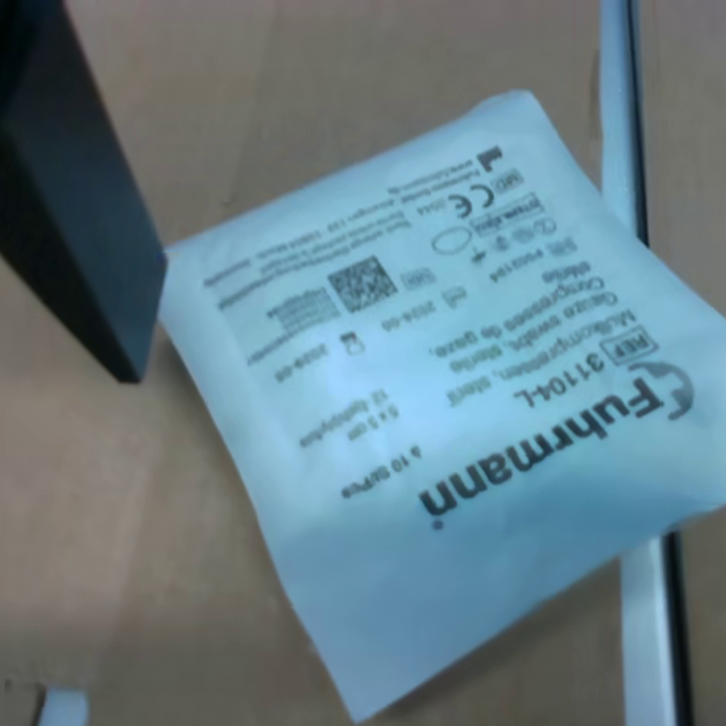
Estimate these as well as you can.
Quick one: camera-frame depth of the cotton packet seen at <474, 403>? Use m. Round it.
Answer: 0.13 metres
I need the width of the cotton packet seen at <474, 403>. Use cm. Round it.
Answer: 7 centimetres
